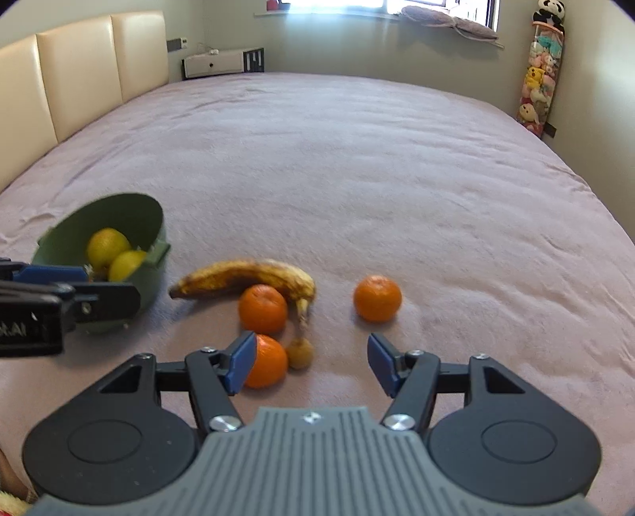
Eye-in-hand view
> What's farther from the viewpoint: the surface at [157, 76] or the surface at [391, 131]?
the surface at [157, 76]
> What's the length of the vector from the surface at [111, 52] to the surface at [332, 215]? (Unit: centimeters) Don't use digits.
one hundred forty-five centimetres
> Which is further off, the surface at [337, 270] or the surface at [111, 52]?
the surface at [111, 52]
> Please report the distance between the lens and the surface at [279, 54]. (Unit: centimeters) Don't use digits.
one hundred eighty-four centimetres
> What is the depth value of the surface at [332, 215]? (Unit: centimeters) Don't use digits.
forty-two centimetres
> What's the camera depth reading for the surface at [465, 274]? (Unit: centimeters) Don't use digits.
thirty-four centimetres
> how far away is the surface at [279, 54] from the surface at [157, 76]
(Unit: centimeters) Don't use digits.
ninety-nine centimetres
